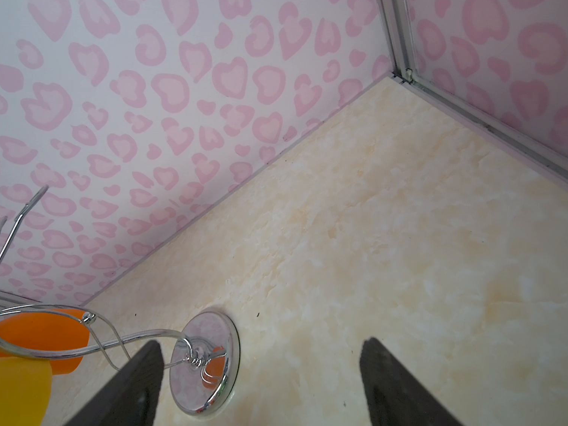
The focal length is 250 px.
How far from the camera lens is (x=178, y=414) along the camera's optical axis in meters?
0.403

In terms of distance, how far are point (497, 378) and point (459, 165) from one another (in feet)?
0.798

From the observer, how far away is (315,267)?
0.411m

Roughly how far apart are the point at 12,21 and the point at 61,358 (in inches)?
18.65

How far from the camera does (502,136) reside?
16.82 inches

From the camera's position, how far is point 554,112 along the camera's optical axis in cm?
35.2

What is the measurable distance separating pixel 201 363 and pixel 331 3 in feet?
2.043

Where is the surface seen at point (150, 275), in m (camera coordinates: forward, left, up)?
(0.636, 0.356, -0.155)

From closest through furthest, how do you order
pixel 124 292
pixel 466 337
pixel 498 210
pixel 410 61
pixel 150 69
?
pixel 466 337, pixel 498 210, pixel 150 69, pixel 410 61, pixel 124 292

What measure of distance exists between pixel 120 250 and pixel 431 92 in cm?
85.0

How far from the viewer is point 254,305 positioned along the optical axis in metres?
0.433

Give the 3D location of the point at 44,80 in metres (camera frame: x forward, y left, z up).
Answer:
(0.402, 0.426, 0.221)

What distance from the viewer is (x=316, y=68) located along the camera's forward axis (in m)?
0.524

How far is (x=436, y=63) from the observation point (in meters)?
0.497

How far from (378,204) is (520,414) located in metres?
0.251

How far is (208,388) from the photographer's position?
1.246ft

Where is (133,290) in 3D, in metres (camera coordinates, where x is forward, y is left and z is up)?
(0.644, 0.408, -0.196)

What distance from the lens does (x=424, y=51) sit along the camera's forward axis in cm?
50.6

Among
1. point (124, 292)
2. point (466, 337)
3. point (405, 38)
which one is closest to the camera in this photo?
point (466, 337)

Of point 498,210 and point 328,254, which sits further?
point 328,254

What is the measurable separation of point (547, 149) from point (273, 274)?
42.6 cm

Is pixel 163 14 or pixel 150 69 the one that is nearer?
pixel 163 14
